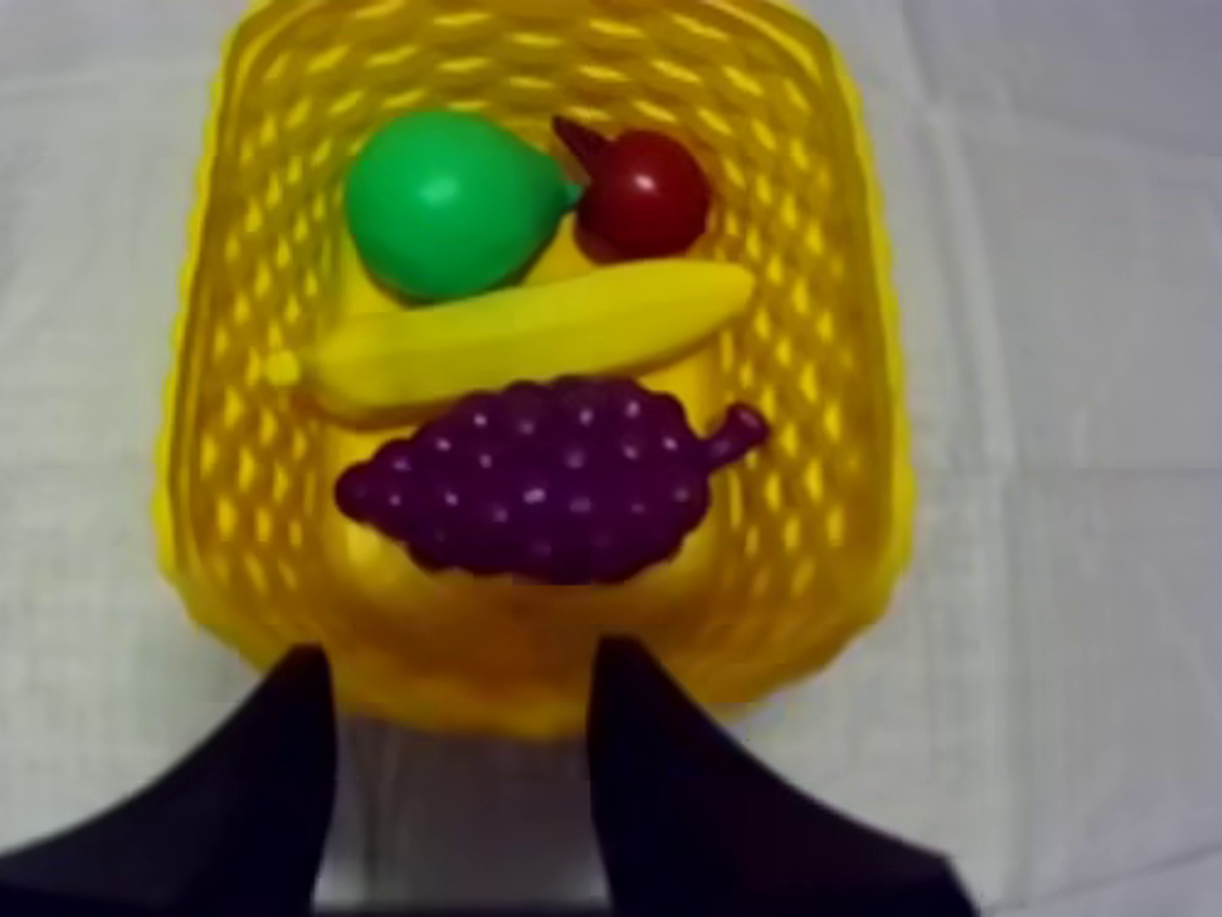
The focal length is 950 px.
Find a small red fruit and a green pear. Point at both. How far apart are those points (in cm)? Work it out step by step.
Small red fruit: at (642, 191), depth: about 30.6 cm
Green pear: at (447, 203), depth: about 28.7 cm
Offset in the image plane: about 6.5 cm
Depth offset = 30.6 - 28.7 = 1.9 cm
Distance = sqrt(offset in the image plane^2 + depth offset^2) = sqrt(6.5^2 + 1.9^2) = 6.8 cm
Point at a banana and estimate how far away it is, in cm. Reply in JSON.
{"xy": [508, 337], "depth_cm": 29.5}
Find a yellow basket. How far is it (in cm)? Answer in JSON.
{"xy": [218, 440], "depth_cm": 23.5}
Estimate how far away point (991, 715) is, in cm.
30.4
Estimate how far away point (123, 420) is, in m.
0.319
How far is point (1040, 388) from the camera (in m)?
0.336
